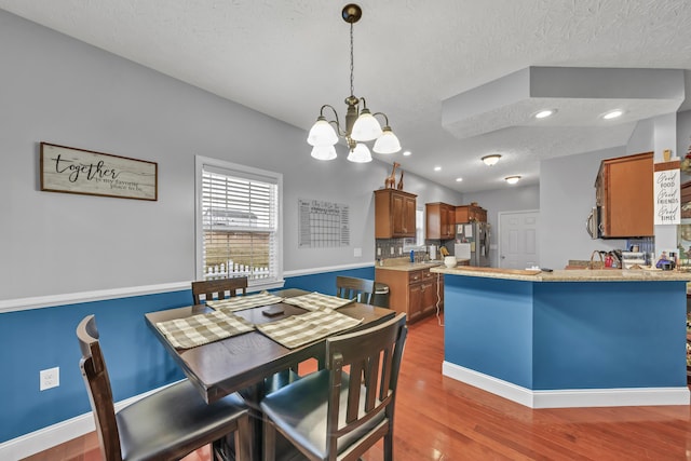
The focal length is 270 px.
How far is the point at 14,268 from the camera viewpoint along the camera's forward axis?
161 cm

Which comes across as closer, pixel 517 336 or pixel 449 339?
pixel 517 336

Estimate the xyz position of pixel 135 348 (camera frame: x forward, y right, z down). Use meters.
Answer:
(2.02, -1.58, 0.89)

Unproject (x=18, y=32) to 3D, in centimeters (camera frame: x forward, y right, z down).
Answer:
(165, -201, -121)

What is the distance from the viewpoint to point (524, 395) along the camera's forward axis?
209cm

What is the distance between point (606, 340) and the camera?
207 cm

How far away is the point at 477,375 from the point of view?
92.7 inches

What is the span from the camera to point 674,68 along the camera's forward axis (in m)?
2.11

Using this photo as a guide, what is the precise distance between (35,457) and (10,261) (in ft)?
3.91

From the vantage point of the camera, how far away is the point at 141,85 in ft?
6.90

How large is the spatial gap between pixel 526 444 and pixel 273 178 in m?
3.00

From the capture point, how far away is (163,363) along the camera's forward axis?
2.16 m

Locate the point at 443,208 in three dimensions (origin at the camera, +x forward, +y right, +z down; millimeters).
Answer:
(6012, 2189, -484)

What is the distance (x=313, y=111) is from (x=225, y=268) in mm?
1840

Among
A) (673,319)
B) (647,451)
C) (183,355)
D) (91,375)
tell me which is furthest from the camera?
(673,319)

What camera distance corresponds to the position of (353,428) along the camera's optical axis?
1.08 m

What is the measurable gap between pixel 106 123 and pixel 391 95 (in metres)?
2.31

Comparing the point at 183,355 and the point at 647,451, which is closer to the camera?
the point at 183,355

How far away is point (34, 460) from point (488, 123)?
4.15 metres

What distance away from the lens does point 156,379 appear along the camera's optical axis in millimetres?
2129

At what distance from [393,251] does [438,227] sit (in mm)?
1645

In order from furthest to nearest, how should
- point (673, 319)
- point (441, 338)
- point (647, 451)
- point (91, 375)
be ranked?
1. point (441, 338)
2. point (673, 319)
3. point (647, 451)
4. point (91, 375)

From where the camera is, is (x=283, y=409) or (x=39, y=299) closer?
(x=283, y=409)
